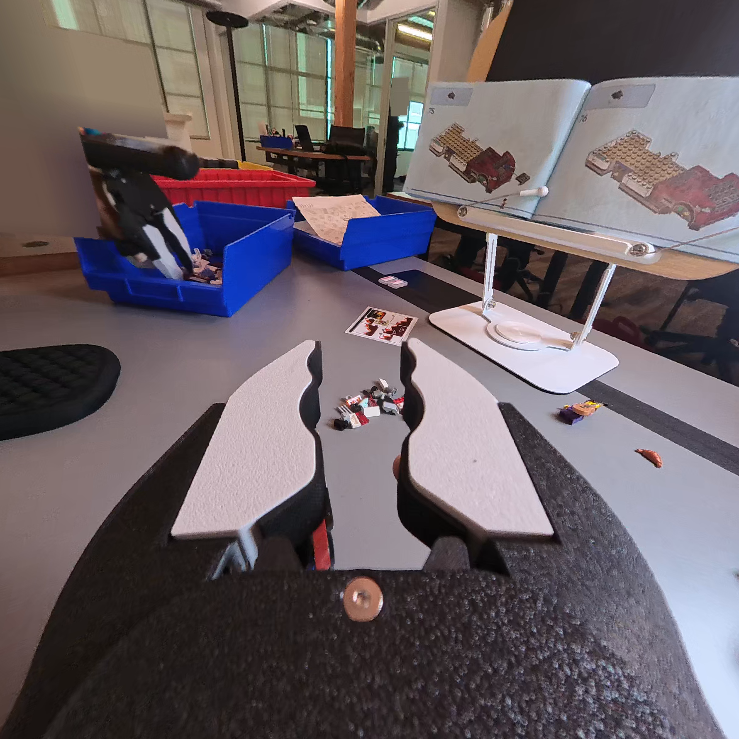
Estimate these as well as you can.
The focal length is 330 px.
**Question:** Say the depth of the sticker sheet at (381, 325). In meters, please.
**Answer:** Close to 0.491 m.

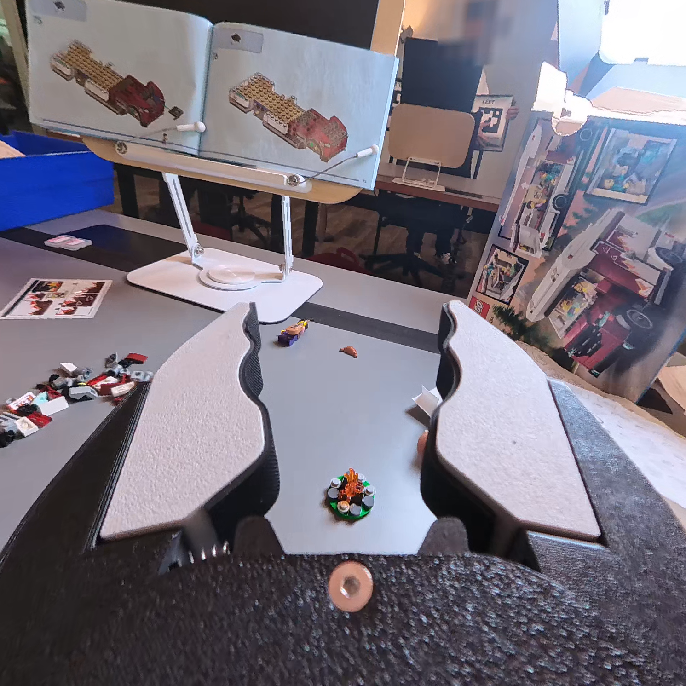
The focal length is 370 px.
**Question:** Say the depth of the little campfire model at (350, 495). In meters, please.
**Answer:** Close to 0.249 m.

